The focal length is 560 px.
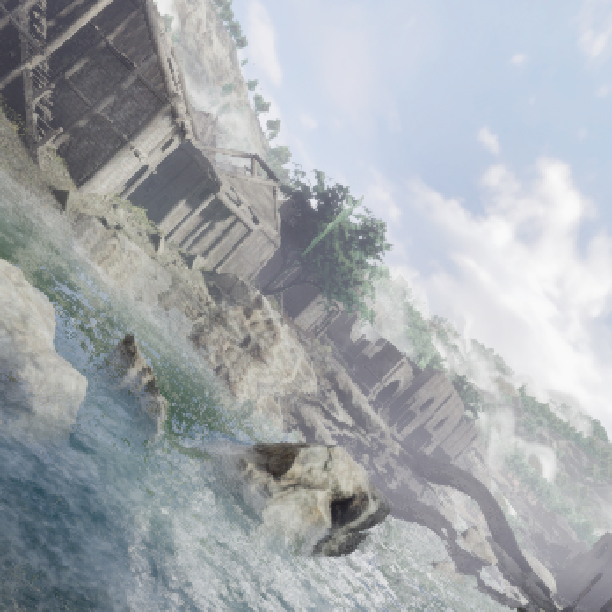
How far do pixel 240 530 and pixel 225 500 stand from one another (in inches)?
34.6

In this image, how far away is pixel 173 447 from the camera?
58.4ft

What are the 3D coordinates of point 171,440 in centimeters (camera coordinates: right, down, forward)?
(-419, 417, 1816)

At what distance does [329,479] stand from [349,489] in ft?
5.02

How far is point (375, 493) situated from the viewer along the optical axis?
19621mm

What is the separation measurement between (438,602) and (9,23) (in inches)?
1307

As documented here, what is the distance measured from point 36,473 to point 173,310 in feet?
61.4

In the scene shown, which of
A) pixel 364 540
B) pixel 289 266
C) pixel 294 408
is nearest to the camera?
pixel 364 540

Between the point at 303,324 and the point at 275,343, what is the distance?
75.7 feet

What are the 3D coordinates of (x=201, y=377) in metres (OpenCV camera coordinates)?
(-4.83, 3.24, 26.74)

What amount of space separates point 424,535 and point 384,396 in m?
28.0

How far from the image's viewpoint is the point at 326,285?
4906cm

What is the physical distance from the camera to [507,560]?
165ft

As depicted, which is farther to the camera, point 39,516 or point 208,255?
point 208,255

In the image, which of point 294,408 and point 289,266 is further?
point 289,266

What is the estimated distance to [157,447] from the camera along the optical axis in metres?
15.4

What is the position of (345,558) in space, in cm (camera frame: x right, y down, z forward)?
(156, 960, 2202)

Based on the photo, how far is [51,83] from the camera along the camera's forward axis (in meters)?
26.7

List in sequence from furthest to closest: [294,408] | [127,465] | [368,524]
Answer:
[294,408], [368,524], [127,465]

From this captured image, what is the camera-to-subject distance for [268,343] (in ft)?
118

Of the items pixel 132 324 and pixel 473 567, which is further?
pixel 473 567

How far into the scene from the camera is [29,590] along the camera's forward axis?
8.24m

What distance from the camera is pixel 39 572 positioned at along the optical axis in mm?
8479
